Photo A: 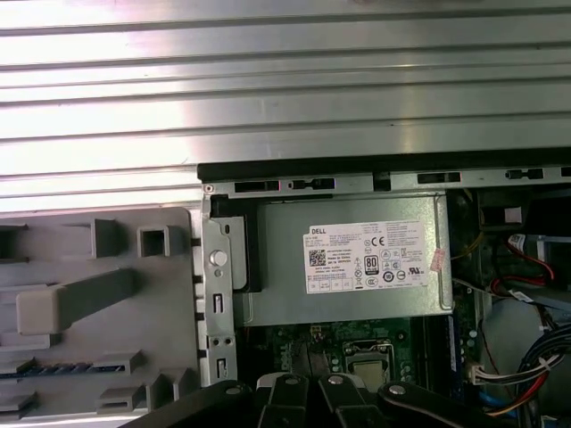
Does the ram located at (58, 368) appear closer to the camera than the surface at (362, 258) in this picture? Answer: no
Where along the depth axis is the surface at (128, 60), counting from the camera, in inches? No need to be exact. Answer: roughly 15 inches
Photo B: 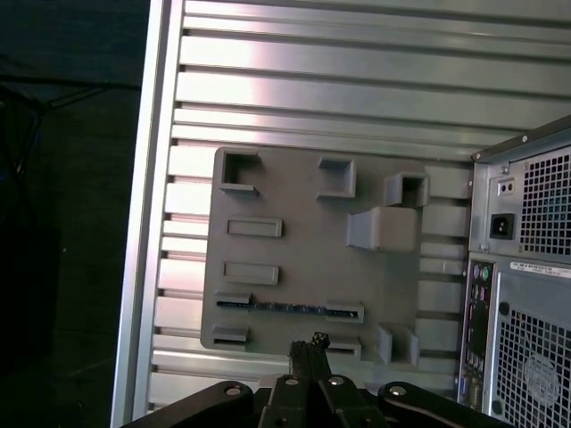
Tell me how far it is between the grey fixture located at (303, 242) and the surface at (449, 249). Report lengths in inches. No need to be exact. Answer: roughly 6 inches
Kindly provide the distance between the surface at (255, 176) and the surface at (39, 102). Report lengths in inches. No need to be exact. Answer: roughly 44 inches
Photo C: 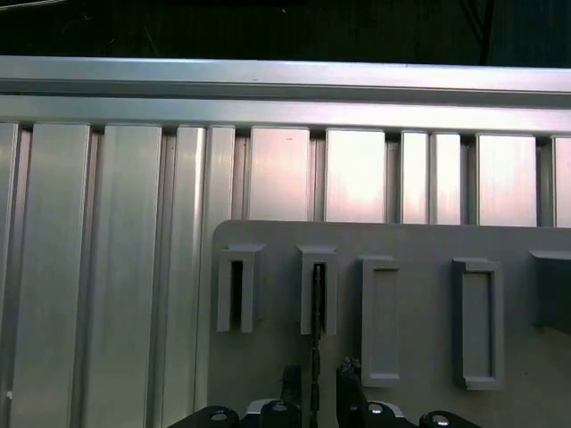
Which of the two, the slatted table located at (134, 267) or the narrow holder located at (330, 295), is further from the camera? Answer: the slatted table
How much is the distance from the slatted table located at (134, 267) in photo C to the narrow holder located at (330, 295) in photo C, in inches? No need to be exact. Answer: roughly 4 inches
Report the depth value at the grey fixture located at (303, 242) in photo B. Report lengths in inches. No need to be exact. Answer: roughly 14 inches
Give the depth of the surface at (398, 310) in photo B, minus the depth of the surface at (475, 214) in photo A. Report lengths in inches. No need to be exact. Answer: 5 inches
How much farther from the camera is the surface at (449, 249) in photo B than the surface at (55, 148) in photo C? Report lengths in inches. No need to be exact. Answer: 7 inches
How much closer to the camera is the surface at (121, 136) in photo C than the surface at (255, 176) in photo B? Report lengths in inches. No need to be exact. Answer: 7 inches
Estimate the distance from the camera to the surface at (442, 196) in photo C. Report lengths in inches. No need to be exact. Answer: roughly 7 inches
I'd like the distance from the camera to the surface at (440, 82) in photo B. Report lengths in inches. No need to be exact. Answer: roughly 15 inches
